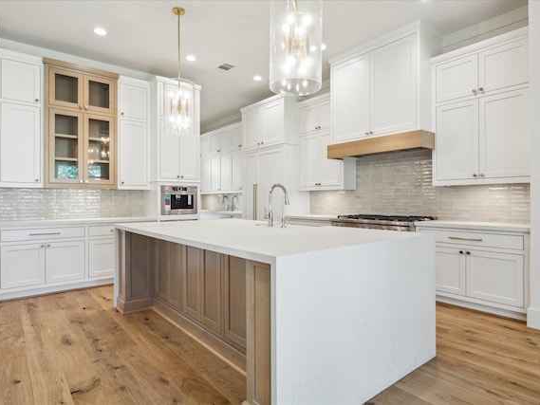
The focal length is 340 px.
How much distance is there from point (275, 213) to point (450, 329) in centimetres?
302

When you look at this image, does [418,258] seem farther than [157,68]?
No

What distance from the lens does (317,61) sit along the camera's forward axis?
6.83 ft

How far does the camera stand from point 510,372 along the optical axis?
6.87 feet

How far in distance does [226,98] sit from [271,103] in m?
1.25

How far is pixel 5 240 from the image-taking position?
144 inches

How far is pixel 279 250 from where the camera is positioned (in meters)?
1.49

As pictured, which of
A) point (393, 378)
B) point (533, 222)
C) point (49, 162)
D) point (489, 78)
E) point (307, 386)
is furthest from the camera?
point (49, 162)

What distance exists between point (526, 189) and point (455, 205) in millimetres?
674

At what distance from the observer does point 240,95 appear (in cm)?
615

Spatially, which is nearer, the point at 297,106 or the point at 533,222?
the point at 533,222

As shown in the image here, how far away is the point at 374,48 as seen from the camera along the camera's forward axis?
13.3ft

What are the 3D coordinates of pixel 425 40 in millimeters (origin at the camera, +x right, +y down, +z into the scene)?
(1705, -1779, 3736)

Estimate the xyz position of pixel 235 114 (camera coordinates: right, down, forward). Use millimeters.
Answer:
(-736, -1896, 7301)

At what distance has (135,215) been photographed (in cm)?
511

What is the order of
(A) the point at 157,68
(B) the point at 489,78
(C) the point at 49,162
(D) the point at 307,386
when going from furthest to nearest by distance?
(A) the point at 157,68 > (C) the point at 49,162 > (B) the point at 489,78 > (D) the point at 307,386

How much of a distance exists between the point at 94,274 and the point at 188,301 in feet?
6.98

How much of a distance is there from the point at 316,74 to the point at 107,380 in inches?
87.4

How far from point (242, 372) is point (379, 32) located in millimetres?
3789

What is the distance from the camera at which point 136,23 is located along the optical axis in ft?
12.0

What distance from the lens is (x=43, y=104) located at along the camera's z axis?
4.06 metres

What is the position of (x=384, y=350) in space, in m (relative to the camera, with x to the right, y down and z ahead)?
(0.63, 0.82, 1.88)

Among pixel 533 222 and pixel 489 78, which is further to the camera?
pixel 489 78
